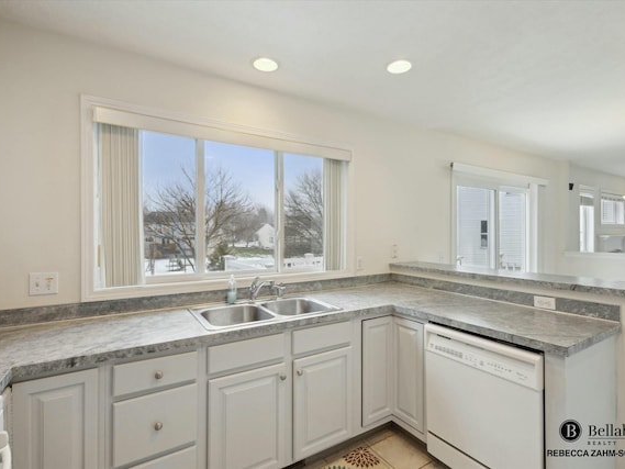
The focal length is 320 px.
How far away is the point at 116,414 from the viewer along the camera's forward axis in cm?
141

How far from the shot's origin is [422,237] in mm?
3336

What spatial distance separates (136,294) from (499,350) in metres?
2.02

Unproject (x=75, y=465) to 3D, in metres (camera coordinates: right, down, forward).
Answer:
(-0.97, 0.95, 1.34)

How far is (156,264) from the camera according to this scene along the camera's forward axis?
214cm

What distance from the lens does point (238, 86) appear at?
232cm

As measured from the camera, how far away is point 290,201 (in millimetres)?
2669

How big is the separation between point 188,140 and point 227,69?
541mm

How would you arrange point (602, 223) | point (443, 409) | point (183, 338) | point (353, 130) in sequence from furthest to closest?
1. point (602, 223)
2. point (353, 130)
3. point (443, 409)
4. point (183, 338)

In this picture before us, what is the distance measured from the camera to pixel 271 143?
2440 millimetres

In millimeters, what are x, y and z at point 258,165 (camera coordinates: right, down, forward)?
(-421, -546, 2531)

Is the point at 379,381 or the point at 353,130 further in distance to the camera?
the point at 353,130

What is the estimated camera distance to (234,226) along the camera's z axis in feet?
7.97

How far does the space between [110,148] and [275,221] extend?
46.5 inches

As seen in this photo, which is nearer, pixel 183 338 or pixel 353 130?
pixel 183 338

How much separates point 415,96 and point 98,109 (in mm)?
2194

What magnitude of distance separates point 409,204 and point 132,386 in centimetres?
271

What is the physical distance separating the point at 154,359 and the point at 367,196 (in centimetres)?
212

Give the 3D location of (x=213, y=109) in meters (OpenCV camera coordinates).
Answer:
(-0.68, -0.87, 2.23)

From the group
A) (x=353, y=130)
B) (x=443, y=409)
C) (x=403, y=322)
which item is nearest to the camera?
(x=443, y=409)

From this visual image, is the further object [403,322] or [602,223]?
[602,223]

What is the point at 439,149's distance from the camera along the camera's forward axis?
3.47 meters

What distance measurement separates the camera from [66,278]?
181 cm
